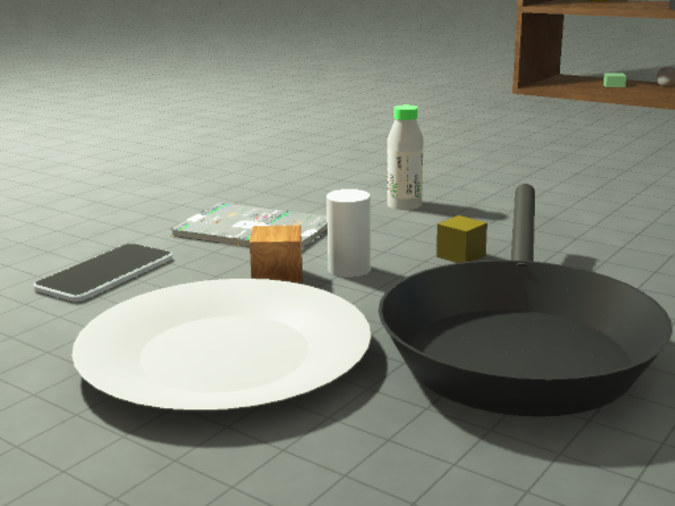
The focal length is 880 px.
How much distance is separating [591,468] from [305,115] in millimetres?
1228

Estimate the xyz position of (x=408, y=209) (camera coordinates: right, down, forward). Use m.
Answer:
(0.093, -0.057, 1.159)

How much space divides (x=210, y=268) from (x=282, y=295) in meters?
0.141

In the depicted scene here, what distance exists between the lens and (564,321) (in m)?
0.820

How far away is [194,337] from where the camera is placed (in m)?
0.800

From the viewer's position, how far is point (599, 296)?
812 millimetres

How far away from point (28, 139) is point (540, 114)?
0.960m

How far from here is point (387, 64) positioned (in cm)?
234.6

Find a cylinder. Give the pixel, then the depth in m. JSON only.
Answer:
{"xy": [348, 233], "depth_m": 0.922}

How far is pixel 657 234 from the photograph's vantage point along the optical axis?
1.054 meters

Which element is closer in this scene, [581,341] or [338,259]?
[581,341]

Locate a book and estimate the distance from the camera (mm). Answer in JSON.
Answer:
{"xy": [239, 222], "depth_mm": 1090}

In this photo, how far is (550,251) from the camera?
1005 millimetres

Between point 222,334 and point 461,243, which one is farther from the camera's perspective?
point 461,243

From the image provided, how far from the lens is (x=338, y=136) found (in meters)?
1.561

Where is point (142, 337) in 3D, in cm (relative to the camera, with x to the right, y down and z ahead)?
(-17.7, 7.6, 79.5)

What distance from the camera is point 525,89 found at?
1899 mm

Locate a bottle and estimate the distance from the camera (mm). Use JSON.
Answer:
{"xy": [404, 160], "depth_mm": 1135}

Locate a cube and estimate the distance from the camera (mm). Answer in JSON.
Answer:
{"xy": [461, 239], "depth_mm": 962}

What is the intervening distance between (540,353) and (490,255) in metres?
0.249

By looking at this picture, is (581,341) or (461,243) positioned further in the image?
(461,243)
